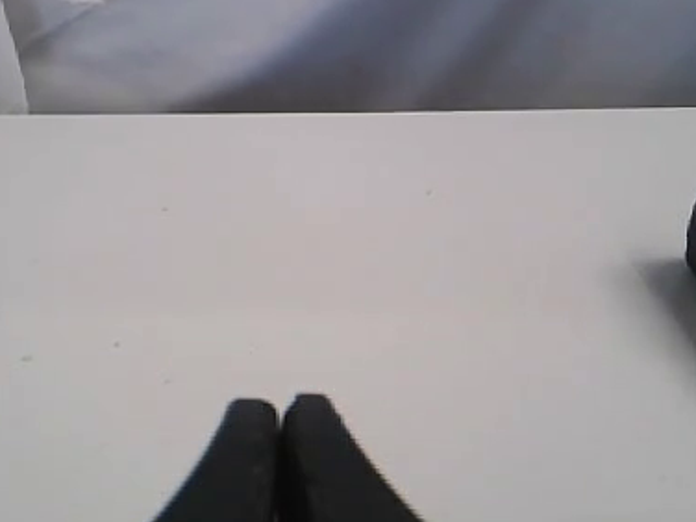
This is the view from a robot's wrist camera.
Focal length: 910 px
Estimate the distance between the camera and point <552, 211>. Give it in mm. A rough figure will do. Leave out the unit.
Answer:
550
Please identify which of point <448, 448> and point <111, 248> is nearest the camera.
Answer:
point <448, 448>
For this image, determine the depth of point <545, 149>. Give it in mm. A rough figure will do. Leave out the unit.
Answer:
625
Give the depth of point <461, 152> relative to the camera. Give it in mm. A rough figure will do. Leave out the unit.
Answer:
618
